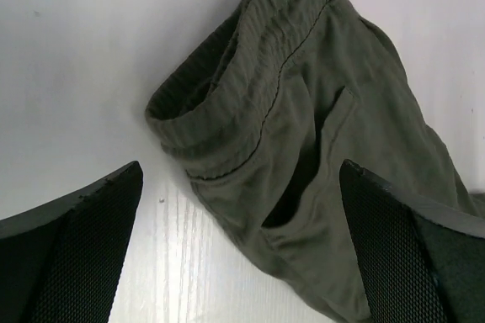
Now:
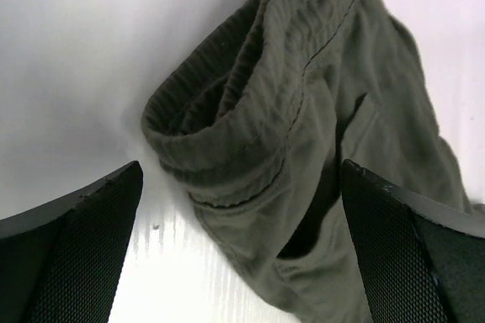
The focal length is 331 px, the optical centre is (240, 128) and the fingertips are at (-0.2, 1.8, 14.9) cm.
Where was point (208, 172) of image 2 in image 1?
[194, 147]
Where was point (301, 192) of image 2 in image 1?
[280, 169]
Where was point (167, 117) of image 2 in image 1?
[167, 110]
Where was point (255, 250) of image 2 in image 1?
[244, 220]
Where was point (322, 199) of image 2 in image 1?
[305, 178]
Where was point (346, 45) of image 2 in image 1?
[321, 45]
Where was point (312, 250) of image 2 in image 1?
[293, 219]
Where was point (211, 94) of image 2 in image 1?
[202, 90]
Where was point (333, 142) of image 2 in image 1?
[313, 129]
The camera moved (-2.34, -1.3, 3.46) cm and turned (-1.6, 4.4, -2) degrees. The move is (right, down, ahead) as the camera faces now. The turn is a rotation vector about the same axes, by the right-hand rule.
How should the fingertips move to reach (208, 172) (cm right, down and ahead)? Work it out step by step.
In image 1: (194, 147)
Lens distortion: small
Corrected for the turn = (194, 147) rotated by (1.6, -4.4, 2) degrees = (167, 136)
Parallax in x = 167 - 208 = -41 px
Pixels from centre = 167 - 240 = -73 px
Depth = (focal length × move right - pixels from centre × move ahead) / parallax = (331 × (-2.34) - (-73) × 3.46) / (-41) = (-774.54 - (-252.58)) / (-41) = -521.96 / (-41) = 12.7 cm
Right of the camera = (x - centre x) × depth / focal length = (208 - 240) × 12.7 / 331 = -1.2 cm
Down from the camera = (y - centre y) × depth / focal length = (172 - 128) × 12.7 / 331 = 1.7 cm
Offset = (right, down, depth) - fingertips = (-1.2, 1.7, 12.7) - (-0.2, 1.8, 14.9) = (-1.0, -0.1, -2.2) cm
Between the fingers? maybe
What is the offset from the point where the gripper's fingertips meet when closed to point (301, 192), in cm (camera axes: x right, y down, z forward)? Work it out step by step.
In image 1: (280, 169)
Lens distortion: small
Corrected for the turn = (280, 169) rotated by (1.6, -4.4, 2) degrees = (253, 160)
Parallax in x = 253 - 301 = -48 px
Pixels from centre = 253 - 240 = 13 px
Depth = (focal length × move right - pixels from centre × move ahead) / parallax = (331 × (-2.34) - 13 × 3.46) / (-48) = (-774.54 - 44.98) / (-48) = -819.52 / (-48) = 17.1 cm
Right of the camera = (x - centre x) × depth / focal length = (301 - 240) × 17.1 / 331 = 3.2 cm
Down from the camera = (y - centre y) × depth / focal length = (192 - 128) × 17.1 / 331 = 3.3 cm
Offset = (right, down, depth) - fingertips = (3.2, 3.3, 17.1) - (-0.2, 1.8, 14.9) = (3.4, 1.5, 2.2) cm
Between the fingers? no
